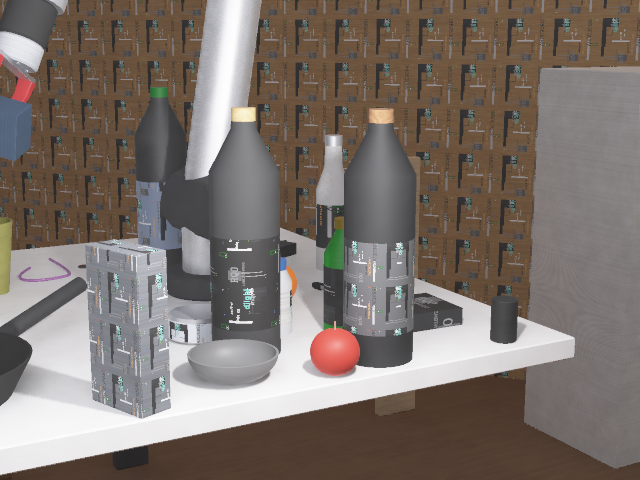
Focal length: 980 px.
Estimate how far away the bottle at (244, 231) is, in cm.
119.6
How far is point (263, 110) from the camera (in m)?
3.913
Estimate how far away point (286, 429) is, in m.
3.281
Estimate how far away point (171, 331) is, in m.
1.294
